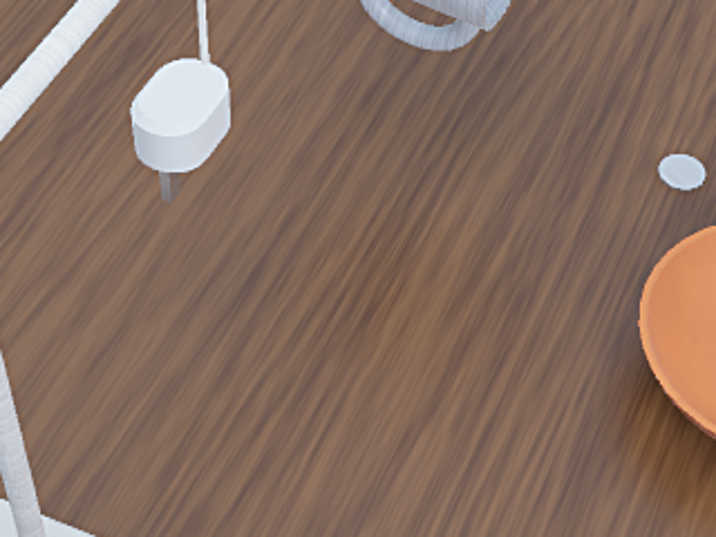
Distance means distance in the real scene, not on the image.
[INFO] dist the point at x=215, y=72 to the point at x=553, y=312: 0.184 meters
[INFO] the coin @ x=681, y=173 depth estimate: 0.710 meters
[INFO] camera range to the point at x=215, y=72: 0.560 meters
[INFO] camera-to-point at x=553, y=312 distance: 0.662 meters
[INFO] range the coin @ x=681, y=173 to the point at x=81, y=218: 0.259 meters
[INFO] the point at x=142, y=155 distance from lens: 0.558 meters
